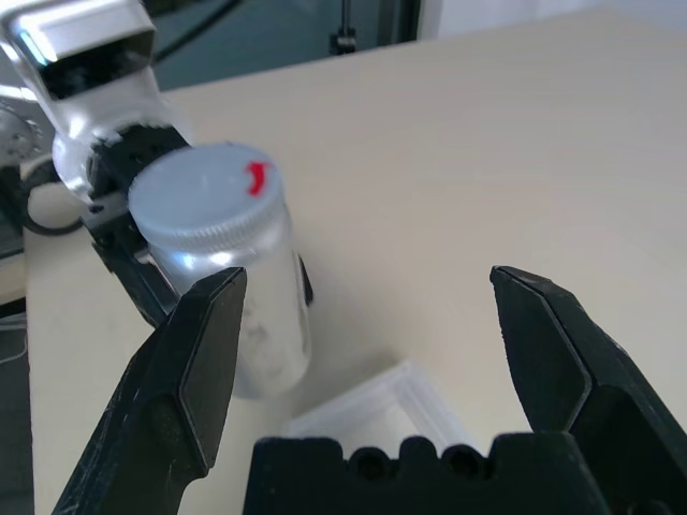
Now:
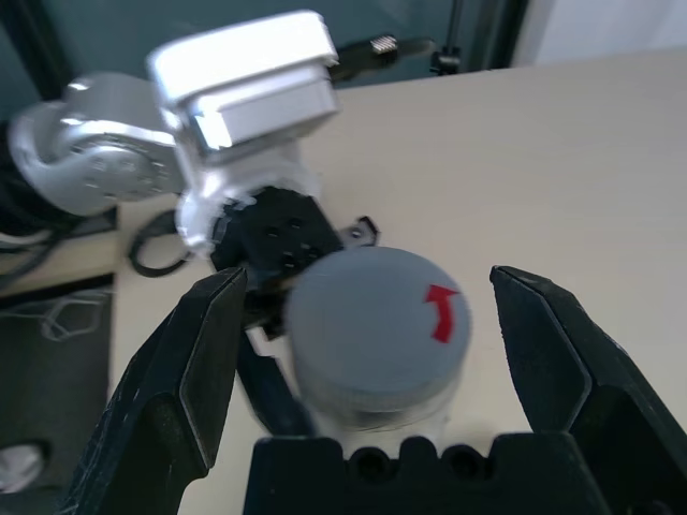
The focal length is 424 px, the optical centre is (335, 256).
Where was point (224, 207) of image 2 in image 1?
[95, 148]
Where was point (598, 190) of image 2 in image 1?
[483, 142]
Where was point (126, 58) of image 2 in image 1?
hidden
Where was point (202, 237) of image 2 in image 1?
[81, 180]
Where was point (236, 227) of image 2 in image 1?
[105, 162]
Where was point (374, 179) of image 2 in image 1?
[280, 153]
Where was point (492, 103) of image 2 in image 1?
[388, 76]
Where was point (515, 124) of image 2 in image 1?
[410, 93]
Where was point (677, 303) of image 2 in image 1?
[548, 226]
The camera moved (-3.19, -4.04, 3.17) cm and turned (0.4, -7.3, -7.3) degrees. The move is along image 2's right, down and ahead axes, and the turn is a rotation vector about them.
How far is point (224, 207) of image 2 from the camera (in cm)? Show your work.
In image 1: (95, 148)
Lens distortion: small
Corrected for the turn = (95, 148) rotated by (-0.4, 7.3, 7.3) degrees = (176, 133)
Disparity in y = 133 - 207 = -74 px
Pixels from centre = 133 - 256 = -123 px
Depth = (focal length · move down - pixels from centre · move ahead) / disparity = (424 · (-4.04) - (-123) · 3.17) / (-74) = (-1712.96 - (-389.91)) / (-74) = -1323.05 / (-74) = 17.9 cm
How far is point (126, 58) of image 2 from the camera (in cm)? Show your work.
In image 1: hidden, so can't triangulate
Depth ≈ 119.5 cm
